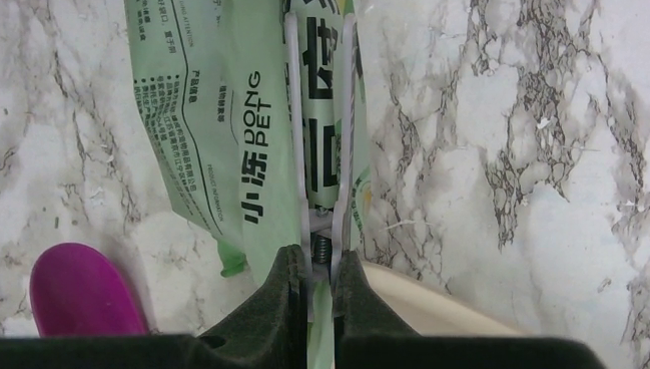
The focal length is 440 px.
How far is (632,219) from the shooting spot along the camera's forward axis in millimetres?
299

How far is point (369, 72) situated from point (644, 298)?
10.25 inches

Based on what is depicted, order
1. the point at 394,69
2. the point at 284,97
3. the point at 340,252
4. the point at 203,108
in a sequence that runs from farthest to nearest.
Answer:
the point at 394,69, the point at 203,108, the point at 284,97, the point at 340,252

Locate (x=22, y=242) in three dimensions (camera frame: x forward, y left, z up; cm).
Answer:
(31.9, 21.9, -4.2)

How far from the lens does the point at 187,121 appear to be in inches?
8.35

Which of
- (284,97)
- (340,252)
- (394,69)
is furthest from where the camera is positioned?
(394,69)

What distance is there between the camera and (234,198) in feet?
0.69

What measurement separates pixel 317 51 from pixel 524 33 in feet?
0.67

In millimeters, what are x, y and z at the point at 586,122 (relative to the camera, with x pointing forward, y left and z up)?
(292, -180, 42)

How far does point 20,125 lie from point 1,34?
61 mm

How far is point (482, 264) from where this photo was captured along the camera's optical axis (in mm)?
307

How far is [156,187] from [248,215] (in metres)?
0.14

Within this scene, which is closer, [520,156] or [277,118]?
[277,118]

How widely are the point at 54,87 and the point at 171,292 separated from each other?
0.16m

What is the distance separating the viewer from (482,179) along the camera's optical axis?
0.984ft

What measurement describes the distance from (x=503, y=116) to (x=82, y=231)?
307 mm

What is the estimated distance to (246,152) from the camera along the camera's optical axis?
0.20 m

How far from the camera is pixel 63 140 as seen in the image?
309 millimetres

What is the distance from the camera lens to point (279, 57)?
0.17 m

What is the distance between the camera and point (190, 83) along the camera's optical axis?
21.4 cm

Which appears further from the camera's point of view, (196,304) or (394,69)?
(196,304)

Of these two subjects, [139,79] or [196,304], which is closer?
[139,79]

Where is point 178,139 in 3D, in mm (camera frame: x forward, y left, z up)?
(216, 71, 22)
